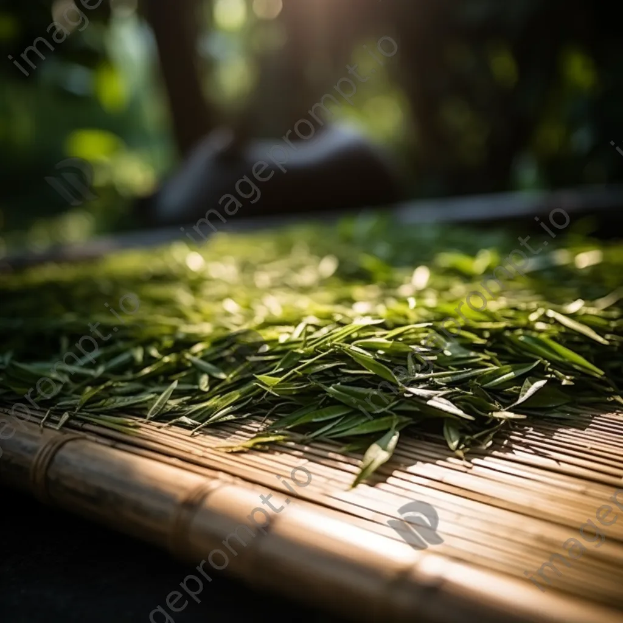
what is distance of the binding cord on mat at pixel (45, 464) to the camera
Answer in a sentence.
The z-distance from the camera to the binding cord on mat at pixel (45, 464) is 48.5 centimetres.
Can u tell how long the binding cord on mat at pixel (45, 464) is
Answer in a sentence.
The object referred to as the binding cord on mat at pixel (45, 464) is roughly 3.2 centimetres long.
